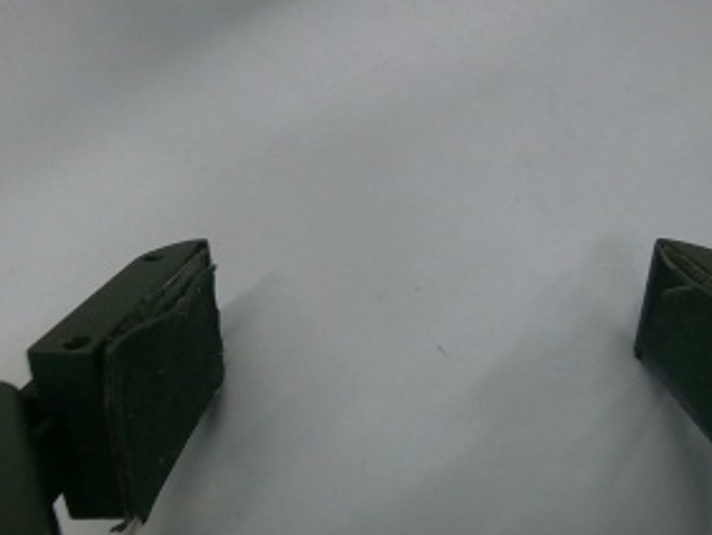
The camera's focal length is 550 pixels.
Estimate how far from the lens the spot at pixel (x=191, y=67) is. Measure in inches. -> 5.6 in
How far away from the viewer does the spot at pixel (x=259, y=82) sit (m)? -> 0.138 m
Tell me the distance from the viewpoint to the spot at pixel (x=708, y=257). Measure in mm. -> 77 mm
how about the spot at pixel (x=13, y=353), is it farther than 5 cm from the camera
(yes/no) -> yes
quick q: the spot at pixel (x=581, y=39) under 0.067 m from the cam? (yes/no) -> no
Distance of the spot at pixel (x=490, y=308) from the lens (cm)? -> 10.8 cm
